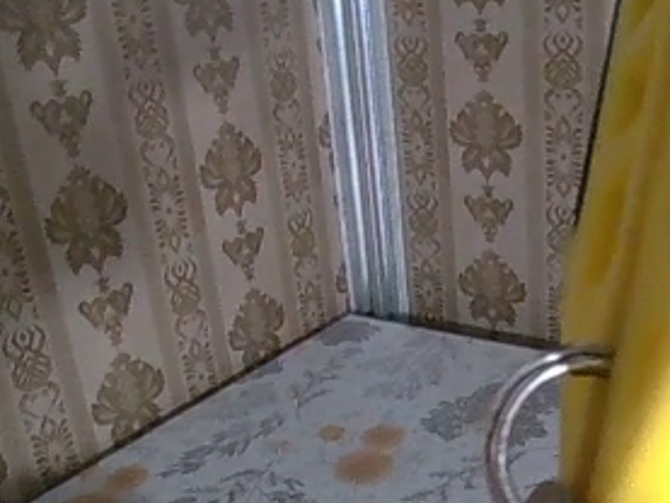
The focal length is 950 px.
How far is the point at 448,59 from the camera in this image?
0.799m

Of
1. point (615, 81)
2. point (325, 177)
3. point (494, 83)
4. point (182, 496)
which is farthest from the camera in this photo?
point (325, 177)

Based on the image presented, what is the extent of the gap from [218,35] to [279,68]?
2.82 inches

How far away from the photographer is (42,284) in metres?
0.634

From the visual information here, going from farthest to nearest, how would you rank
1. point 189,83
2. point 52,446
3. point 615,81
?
point 189,83 > point 52,446 > point 615,81

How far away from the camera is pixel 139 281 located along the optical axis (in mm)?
697

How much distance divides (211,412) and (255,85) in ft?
0.854

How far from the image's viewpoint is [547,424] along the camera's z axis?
63.9 cm

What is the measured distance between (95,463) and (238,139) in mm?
273

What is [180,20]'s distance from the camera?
708 millimetres

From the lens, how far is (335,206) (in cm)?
86.9

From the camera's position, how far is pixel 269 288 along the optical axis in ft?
2.661

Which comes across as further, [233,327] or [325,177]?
[325,177]

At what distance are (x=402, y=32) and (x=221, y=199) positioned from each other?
8.43 inches

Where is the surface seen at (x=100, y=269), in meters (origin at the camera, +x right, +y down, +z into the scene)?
(-0.163, 0.014, 0.669)

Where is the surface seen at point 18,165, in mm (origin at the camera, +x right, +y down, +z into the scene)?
(-199, -52, 614)

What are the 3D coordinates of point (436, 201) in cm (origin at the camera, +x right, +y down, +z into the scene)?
(9.1, -4.2, 85.1)

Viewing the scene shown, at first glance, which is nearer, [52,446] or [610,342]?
[610,342]

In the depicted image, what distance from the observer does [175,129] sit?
0.713 metres

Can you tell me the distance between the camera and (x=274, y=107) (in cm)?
79.3

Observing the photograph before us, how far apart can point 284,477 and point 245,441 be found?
63 mm

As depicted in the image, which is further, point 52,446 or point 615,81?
point 52,446
